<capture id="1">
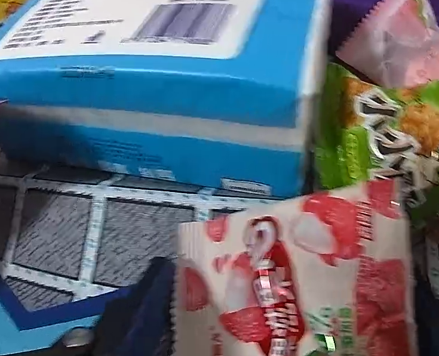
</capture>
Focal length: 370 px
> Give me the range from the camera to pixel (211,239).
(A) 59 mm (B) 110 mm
(B)
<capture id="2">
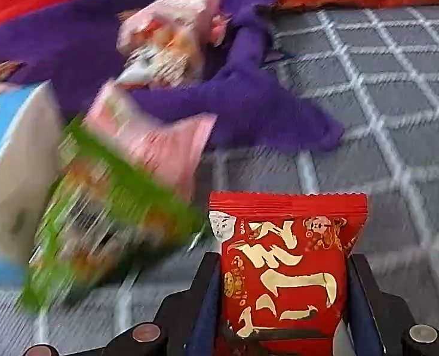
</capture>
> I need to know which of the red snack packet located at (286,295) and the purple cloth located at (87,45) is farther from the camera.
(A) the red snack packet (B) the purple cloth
(B)
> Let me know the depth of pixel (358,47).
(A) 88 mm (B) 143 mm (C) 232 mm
(C)
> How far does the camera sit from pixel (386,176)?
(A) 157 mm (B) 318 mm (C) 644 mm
(A)
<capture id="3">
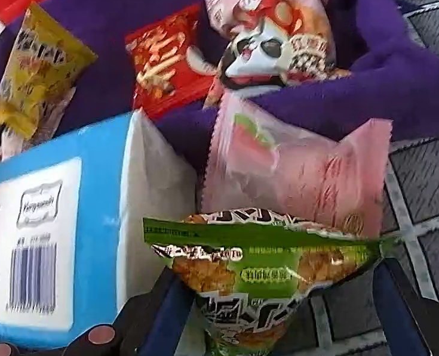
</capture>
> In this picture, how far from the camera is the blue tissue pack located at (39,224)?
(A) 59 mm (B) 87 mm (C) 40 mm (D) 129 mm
(D)
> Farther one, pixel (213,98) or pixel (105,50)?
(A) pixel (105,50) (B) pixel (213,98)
(A)
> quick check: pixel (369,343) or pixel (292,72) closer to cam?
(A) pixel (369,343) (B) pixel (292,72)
(A)
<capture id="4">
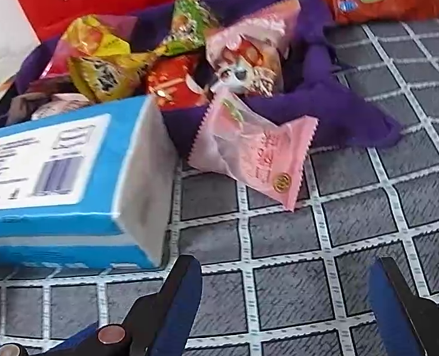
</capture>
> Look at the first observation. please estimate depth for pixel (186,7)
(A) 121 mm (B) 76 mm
(A)
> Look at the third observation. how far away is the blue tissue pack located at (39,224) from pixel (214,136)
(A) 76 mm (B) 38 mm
(A)
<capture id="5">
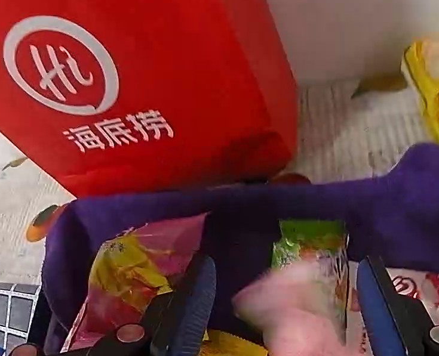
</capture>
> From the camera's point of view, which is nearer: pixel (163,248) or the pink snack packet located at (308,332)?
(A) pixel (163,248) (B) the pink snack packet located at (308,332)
(B)
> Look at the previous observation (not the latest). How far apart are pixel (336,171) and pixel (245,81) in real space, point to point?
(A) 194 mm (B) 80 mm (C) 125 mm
(B)
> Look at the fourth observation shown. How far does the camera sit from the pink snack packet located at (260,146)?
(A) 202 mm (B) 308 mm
(A)
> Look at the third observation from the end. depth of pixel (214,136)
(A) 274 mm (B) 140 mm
(B)
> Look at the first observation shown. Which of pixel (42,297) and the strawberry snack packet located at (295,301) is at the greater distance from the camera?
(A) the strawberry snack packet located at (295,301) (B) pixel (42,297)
(B)
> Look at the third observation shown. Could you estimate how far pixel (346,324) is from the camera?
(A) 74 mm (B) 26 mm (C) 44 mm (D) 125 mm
(D)
